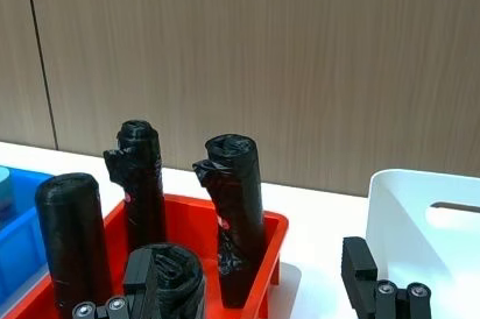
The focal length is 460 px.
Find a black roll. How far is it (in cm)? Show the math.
Pixel: (68, 199)
Endpoints: (51, 272), (107, 262)
Apparent size = sqrt((107 - 51)^2 + (272 - 262)^2) = 57 px
Real size ≈ 4.1 cm
Depth = focal length * real size / apparent size = 460 * 4.1 / 57 = 33.1 cm
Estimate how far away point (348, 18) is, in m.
0.54
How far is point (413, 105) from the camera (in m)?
0.56
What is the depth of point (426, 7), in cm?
51.3
